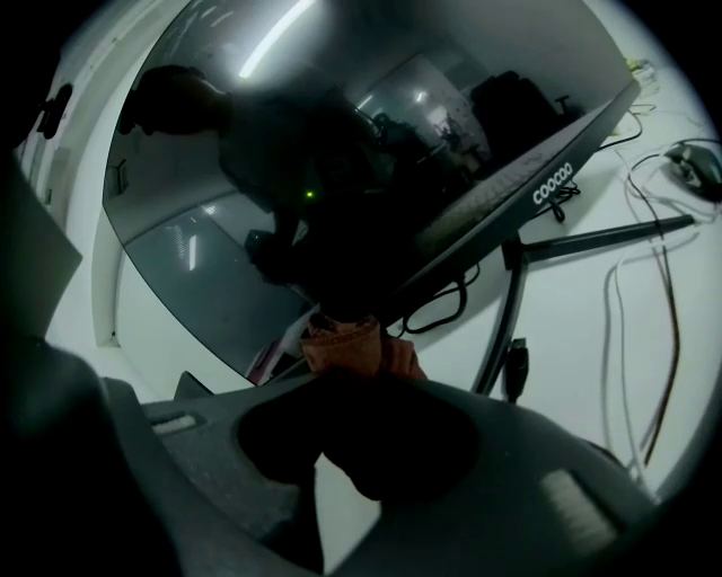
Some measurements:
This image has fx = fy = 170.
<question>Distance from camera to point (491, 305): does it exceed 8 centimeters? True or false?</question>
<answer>True</answer>
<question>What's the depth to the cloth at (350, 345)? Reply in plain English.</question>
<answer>It's 9.4 centimeters away.</answer>
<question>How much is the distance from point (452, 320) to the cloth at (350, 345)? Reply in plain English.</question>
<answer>They're about 16.1 centimeters apart.</answer>
